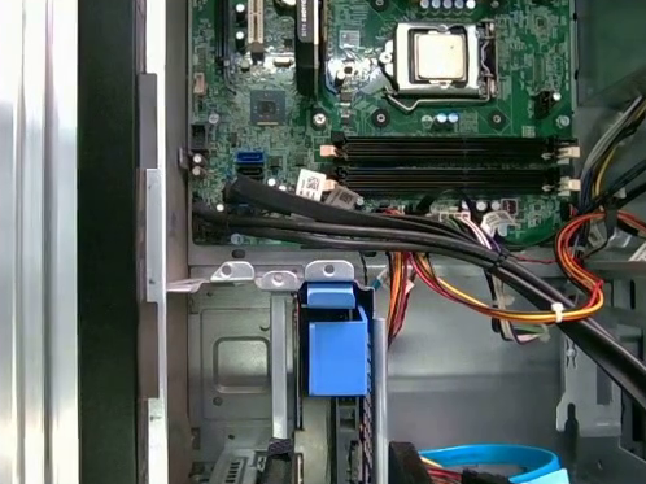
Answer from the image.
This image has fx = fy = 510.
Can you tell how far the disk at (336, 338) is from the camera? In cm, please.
18.0 cm, roughly.
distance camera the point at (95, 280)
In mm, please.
That's 160 mm.
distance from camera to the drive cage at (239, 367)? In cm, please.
Somewhere near 32.8 cm.
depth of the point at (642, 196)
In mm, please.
Its depth is about 343 mm.
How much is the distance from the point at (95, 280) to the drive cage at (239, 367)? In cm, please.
It comes to 18.2 cm.
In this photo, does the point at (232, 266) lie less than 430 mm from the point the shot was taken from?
Yes
